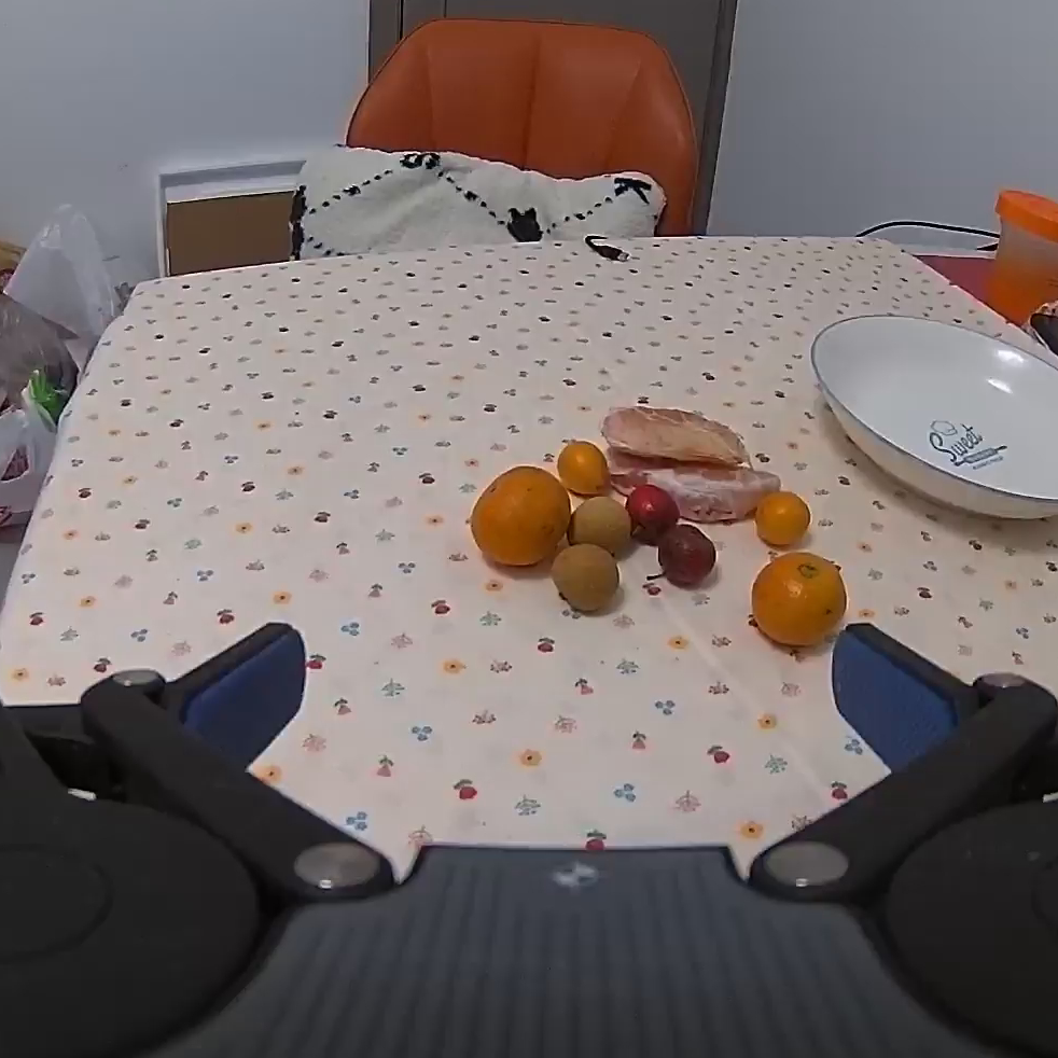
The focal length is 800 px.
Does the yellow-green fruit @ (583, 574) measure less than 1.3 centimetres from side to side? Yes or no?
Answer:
no
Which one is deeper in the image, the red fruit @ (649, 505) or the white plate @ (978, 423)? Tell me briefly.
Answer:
The white plate.
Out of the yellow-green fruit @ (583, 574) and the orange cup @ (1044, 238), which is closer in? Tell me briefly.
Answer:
The yellow-green fruit is the nearer one.
